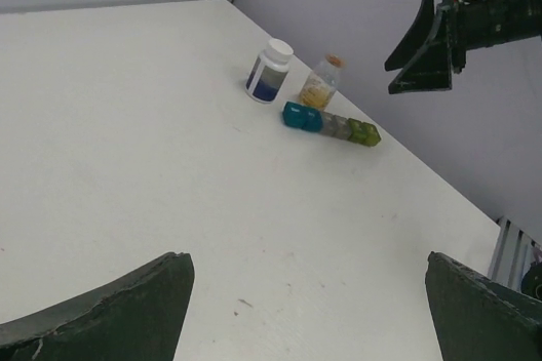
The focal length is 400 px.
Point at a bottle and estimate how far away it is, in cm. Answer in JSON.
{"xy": [270, 70], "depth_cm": 58.8}
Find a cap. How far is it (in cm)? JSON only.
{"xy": [277, 49], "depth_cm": 57.4}
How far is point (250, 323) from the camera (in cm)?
38.4
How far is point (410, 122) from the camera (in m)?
0.782
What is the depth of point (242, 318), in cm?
38.4
